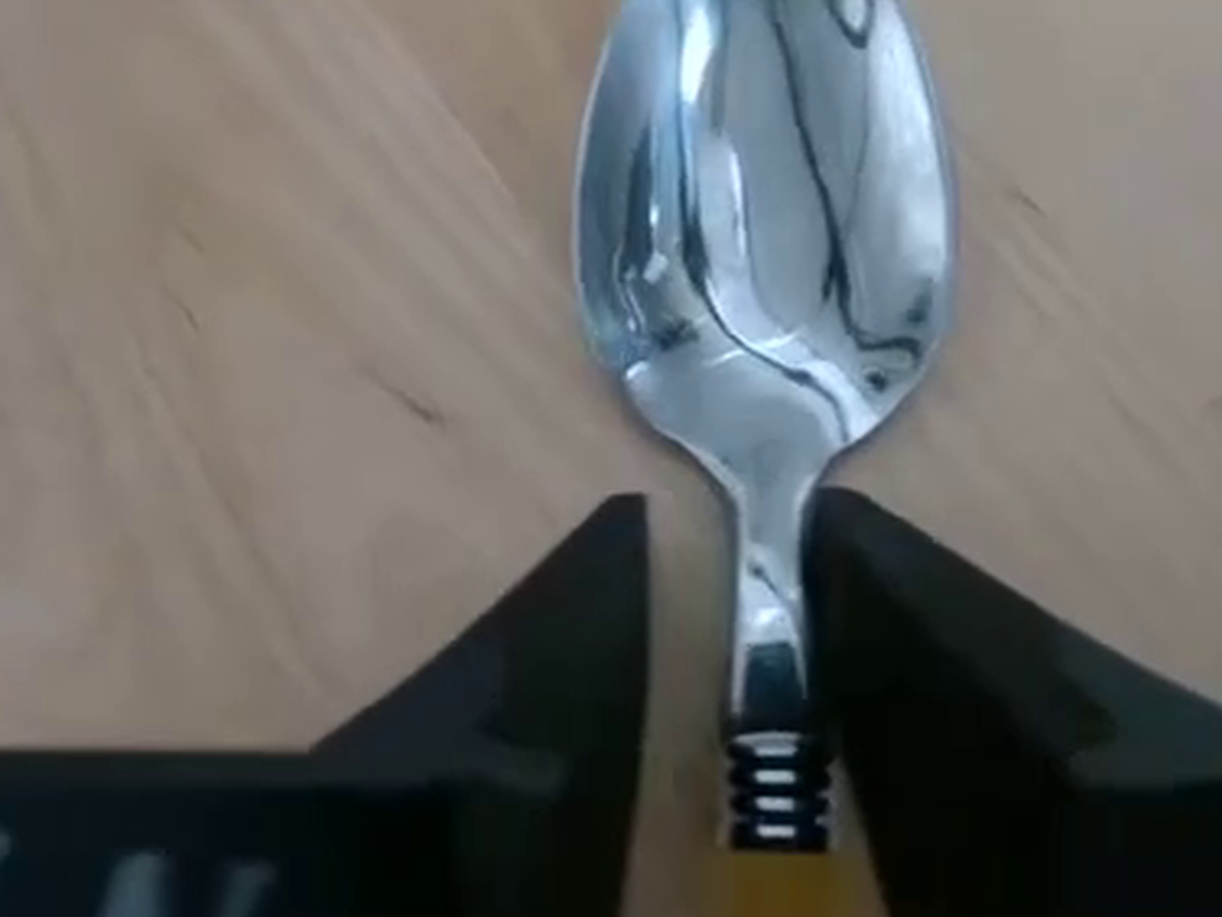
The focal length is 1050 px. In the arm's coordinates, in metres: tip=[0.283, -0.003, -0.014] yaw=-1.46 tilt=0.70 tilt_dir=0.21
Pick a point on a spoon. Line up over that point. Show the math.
Spoon: at (762, 147)
Going straight down, the gripper lands at: (726, 534)
Offset right in the image ≈ 0.005 m
Offset up in the image ≈ 0.035 m
Image right, in the arm's axes = (cos(yaw), sin(yaw)) = (cos(-1.46), sin(-1.46)) = (0.111, -0.994)
Image up, in the arm's axes = (-sin(yaw), cos(yaw)) = (0.994, 0.111)
Move = offset right × image right + offset up × image up = 0.005 × (0.111, -0.994) + 0.035 × (0.994, 0.111) = (0.035, -0.001) m
New position = tip + move = (0.283, -0.003) + (0.035, -0.001) = (0.318, -0.004) m
Length of the move = √(0.035² + (-0.001)²) = 0.035 m
Already lined up (within 0.02 m)? 0.035 ≥ 0.02, so no
